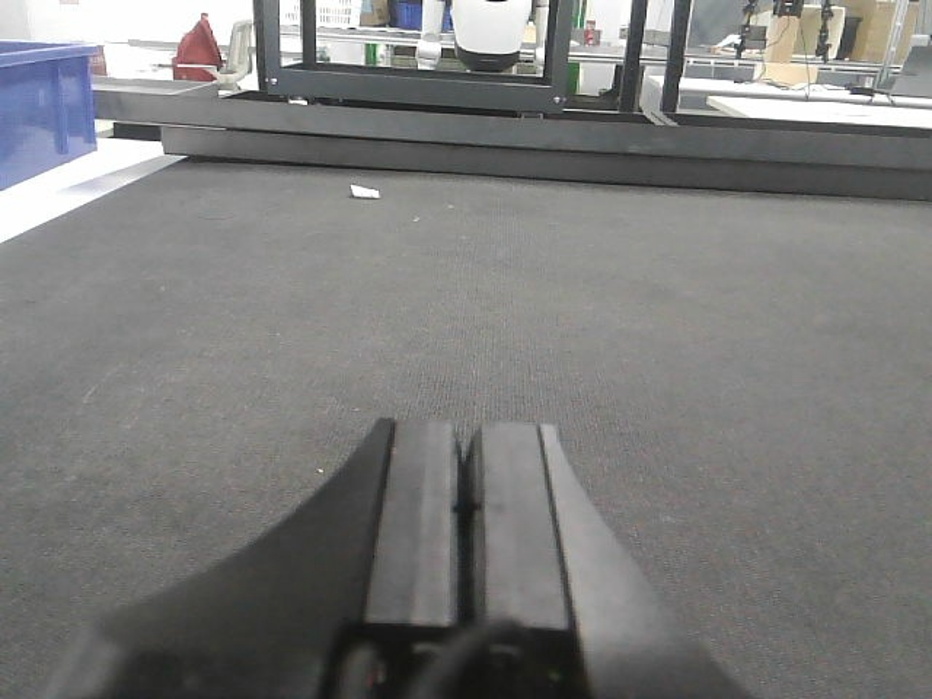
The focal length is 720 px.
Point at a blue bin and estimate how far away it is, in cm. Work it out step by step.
Pixel: (44, 109)
Endpoints: (48, 44), (48, 169)
Apparent size = 169 − 44 = 125 px
Real size ≈ 15.0 cm
Distance = focal length × real size ÷ apparent size = 720 × 15.0 ÷ 125 = 86.4 cm
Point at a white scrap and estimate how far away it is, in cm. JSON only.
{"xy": [366, 191], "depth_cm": 84.4}
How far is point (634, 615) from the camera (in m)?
0.074
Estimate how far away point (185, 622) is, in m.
0.066
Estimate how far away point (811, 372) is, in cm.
47.9
